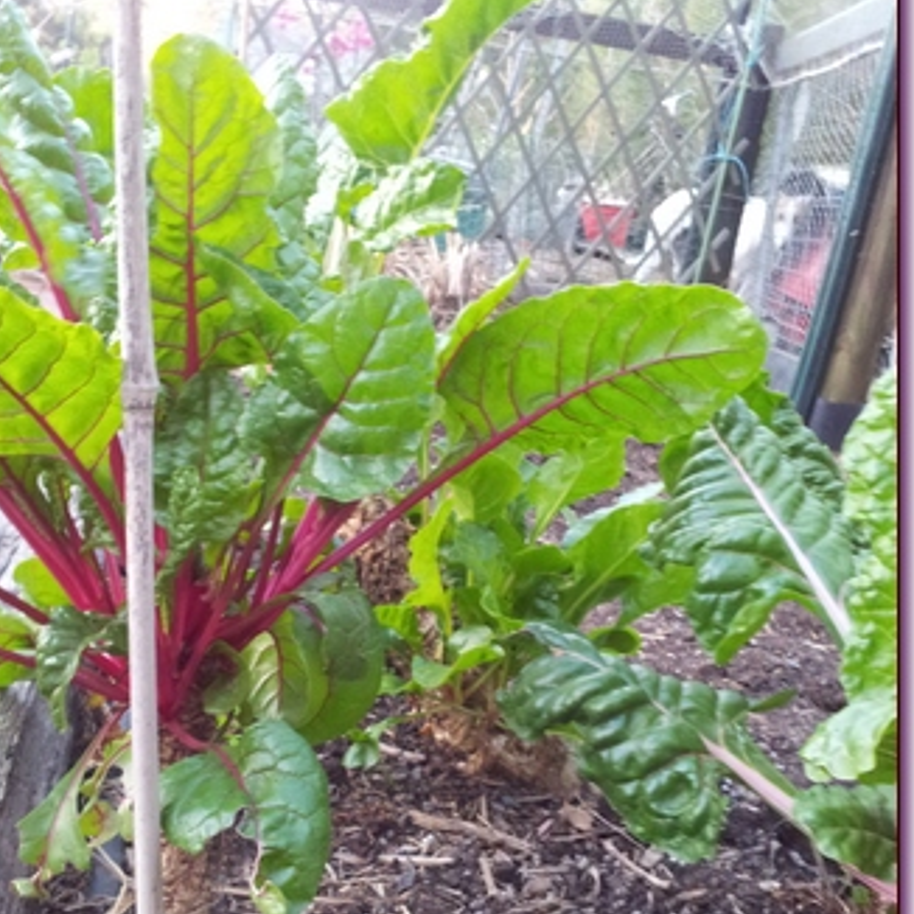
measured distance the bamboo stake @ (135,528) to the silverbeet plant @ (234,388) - 18.4 centimeters
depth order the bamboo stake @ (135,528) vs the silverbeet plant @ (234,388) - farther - The silverbeet plant
